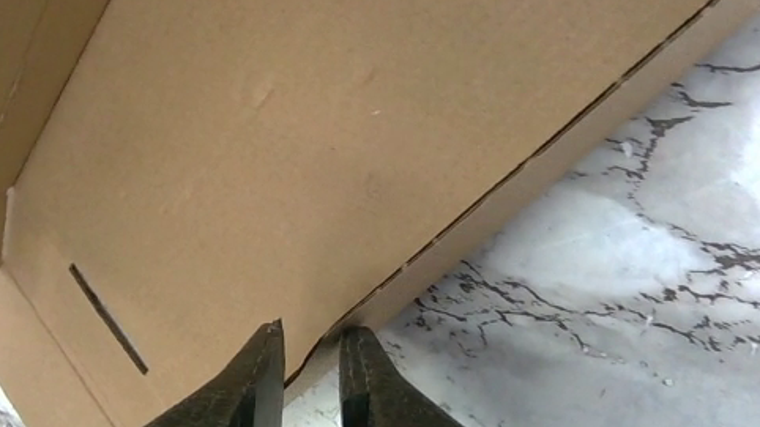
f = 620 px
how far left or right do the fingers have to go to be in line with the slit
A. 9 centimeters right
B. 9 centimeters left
B. 9 centimeters left

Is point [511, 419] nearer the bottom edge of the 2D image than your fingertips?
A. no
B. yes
B. yes

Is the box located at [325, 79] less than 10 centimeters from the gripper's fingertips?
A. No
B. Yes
B. Yes

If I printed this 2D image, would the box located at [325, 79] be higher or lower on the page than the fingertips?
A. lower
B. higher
B. higher

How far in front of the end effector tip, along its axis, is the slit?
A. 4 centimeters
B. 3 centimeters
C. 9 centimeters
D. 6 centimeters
D. 6 centimeters

